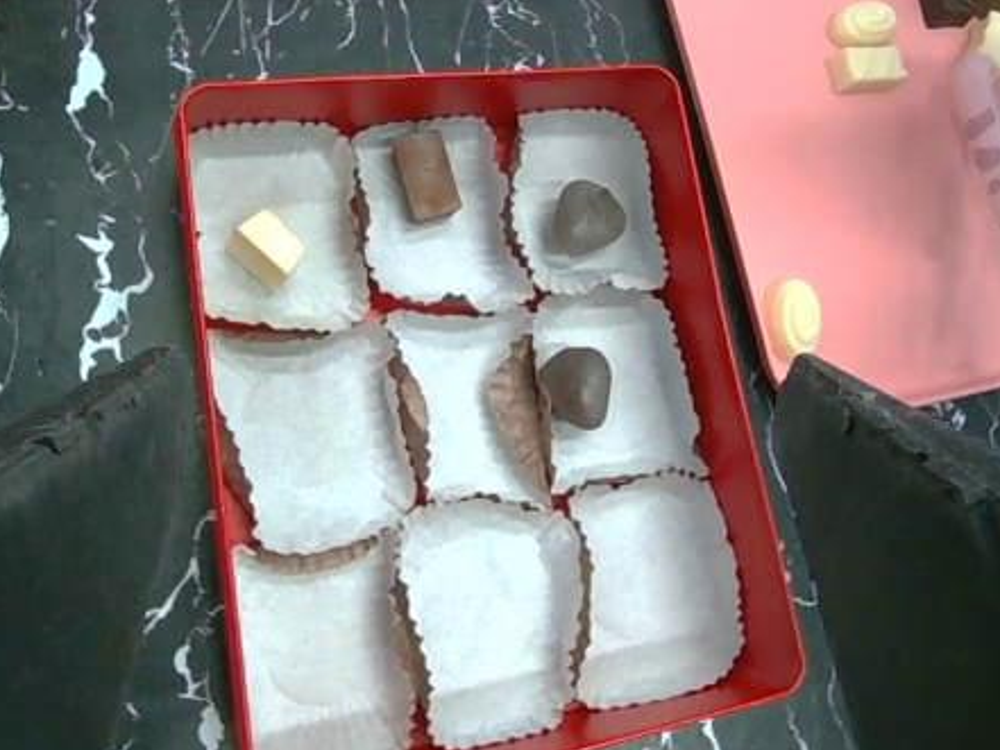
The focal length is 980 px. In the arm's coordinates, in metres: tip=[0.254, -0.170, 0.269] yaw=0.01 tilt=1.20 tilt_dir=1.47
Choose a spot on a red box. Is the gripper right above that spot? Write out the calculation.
Red box: at (350, 103)
Where the gripper would land: (303, 489)
Gap right in the image: about 0.005 m
Gap up in the image: about 0.147 m
Image right, in the arm's axes = (cos(yaw), sin(yaw)) = (cos(0.01), sin(0.01)) = (1.000, 0.010)
Image up, in the arm's axes = (-sin(yaw), cos(yaw)) = (-0.010, 1.000)
Move = gap right * image right + gap up * image up = 0.005 * (1.000, 0.010) + 0.147 * (-0.010, 1.000) = (0.004, 0.147) m
Goal = tip + move = (0.254, -0.170) + (0.004, 0.147) = (0.258, -0.023) m
Length of the move = sqrt(0.004^2 + 0.147^2) = 0.147 m
Lined up (within 0.02 m)? 0.147 >= 0.02, so no
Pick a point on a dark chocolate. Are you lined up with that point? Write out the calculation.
Dark chocolate: at (590, 220)
Where the gripper would land: (303, 489)
Gap right in the image: about 0.110 m
Gap up in the image: about 0.113 m
Image right, in the arm's axes = (cos(yaw), sin(yaw)) = (cos(0.01), sin(0.01)) = (1.000, 0.010)
Image up, in the arm's axes = (-sin(yaw), cos(yaw)) = (-0.010, 1.000)
Move = gap right * image right + gap up * image up = 0.110 * (1.000, 0.010) + 0.113 * (-0.010, 1.000) = (0.109, 0.114) m
Goal = tip + move = (0.254, -0.170) + (0.109, 0.114) = (0.363, -0.056) m
Length of the move = sqrt(0.109^2 + 0.114^2) = 0.158 m
Lined up (within 0.02 m)? 0.158 >= 0.02, so no
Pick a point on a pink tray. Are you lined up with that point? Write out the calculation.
Pink tray: at (851, 193)
Where the gripper would land: (303, 489)
Gap right in the image: about 0.259 m
Gap up in the image: about 0.150 m
Image right, in the arm's axes = (cos(yaw), sin(yaw)) = (cos(0.01), sin(0.01)) = (1.000, 0.010)
Image up, in the arm's axes = (-sin(yaw), cos(yaw)) = (-0.010, 1.000)
Move = gap right * image right + gap up * image up = 0.259 * (1.000, 0.010) + 0.150 * (-0.010, 1.000) = (0.258, 0.153) m
Goal = tip + move = (0.254, -0.170) + (0.258, 0.153) = (0.512, -0.017) m
Length of the move = sqrt(0.258^2 + 0.153^2) = 0.300 m
Lined up (within 0.02 m)? 0.300 >= 0.02, so no
